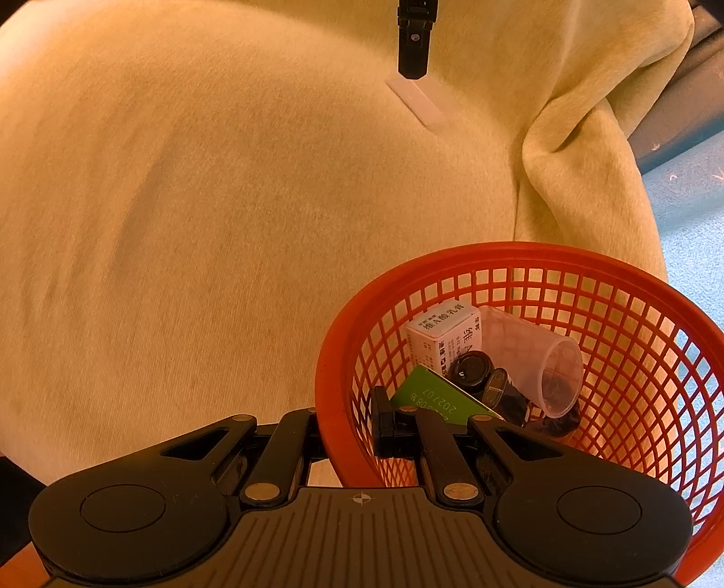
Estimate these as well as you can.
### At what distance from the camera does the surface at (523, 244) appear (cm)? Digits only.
20.7

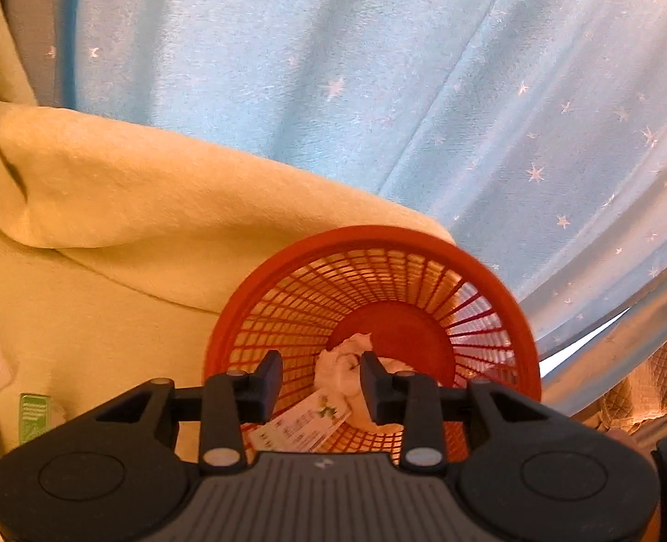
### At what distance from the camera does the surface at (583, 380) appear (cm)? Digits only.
75.0

